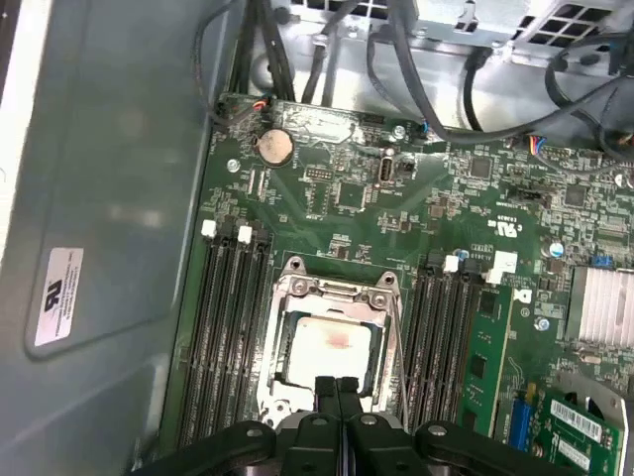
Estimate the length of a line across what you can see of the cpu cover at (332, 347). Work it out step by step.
Actual size ≈ 7.6 cm
Endpoints: (266, 337), (395, 357)
Apparent size = √((395 − 266)² + (357 − 337)²) = 131 px
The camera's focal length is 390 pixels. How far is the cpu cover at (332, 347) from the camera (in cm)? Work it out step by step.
Distance = focal length × actual size ÷ apparent size = 390 × 7.6 ÷ 131 = 22.6 cm
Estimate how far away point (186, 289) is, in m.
0.232
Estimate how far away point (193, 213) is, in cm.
23.2
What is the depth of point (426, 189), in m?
0.234
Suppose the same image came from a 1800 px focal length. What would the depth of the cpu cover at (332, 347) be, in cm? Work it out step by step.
Distance = focal length × actual size ÷ apparent size = 1800 × 7.6 ÷ 131 = 104.4 cm
